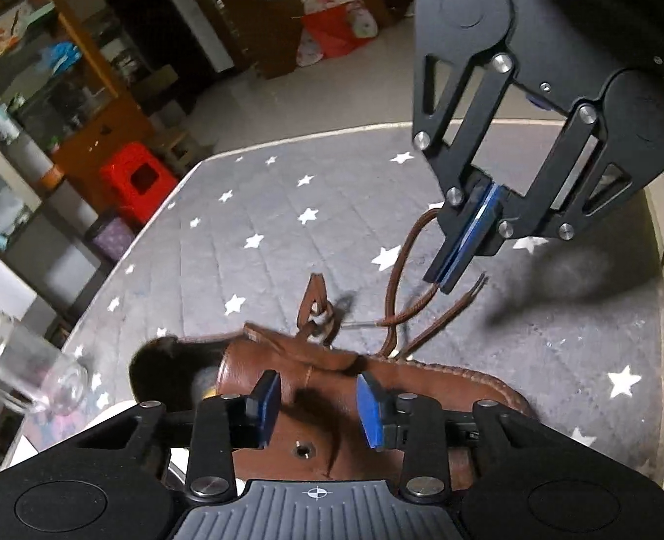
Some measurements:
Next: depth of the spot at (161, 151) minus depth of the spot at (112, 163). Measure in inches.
11.2 inches
